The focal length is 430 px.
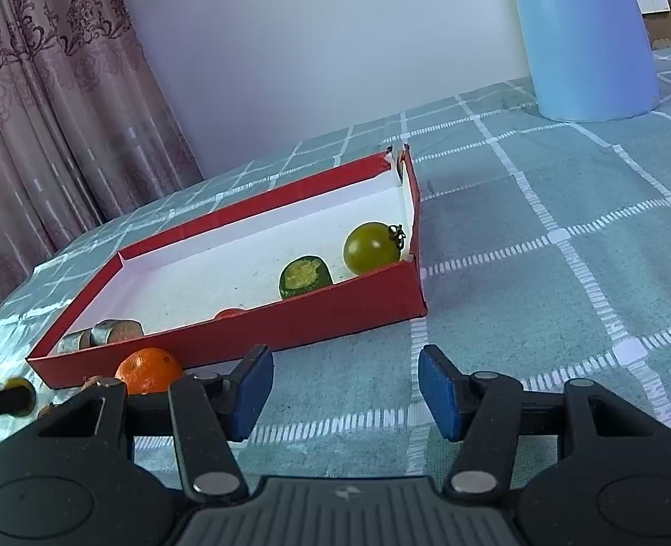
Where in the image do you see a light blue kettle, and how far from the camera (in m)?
[576, 12], 0.312 m

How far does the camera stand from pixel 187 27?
1159 millimetres

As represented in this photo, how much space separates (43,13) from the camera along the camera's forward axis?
0.869m

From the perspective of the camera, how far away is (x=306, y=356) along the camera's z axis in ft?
0.755

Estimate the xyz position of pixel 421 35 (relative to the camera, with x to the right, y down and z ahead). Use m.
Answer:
(0.213, -0.588, 0.964)

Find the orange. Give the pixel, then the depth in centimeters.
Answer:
[149, 370], 22.0 centimeters

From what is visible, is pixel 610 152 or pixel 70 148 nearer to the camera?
pixel 610 152

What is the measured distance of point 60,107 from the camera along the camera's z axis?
987 mm

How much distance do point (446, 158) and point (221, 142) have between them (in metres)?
1.119

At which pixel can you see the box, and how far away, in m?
[292,321], 0.227 m

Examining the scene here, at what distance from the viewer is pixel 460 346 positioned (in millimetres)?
193

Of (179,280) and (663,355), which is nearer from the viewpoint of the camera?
(663,355)

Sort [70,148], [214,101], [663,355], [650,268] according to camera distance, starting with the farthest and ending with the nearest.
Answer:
[214,101]
[70,148]
[650,268]
[663,355]

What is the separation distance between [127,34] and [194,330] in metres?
1.423

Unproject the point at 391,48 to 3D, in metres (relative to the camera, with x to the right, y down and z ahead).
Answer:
(0.141, -0.570, 1.011)

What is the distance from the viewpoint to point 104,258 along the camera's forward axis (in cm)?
57.8

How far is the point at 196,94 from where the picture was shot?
129.4 cm

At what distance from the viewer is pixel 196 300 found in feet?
1.098

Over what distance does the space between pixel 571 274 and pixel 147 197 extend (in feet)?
4.466
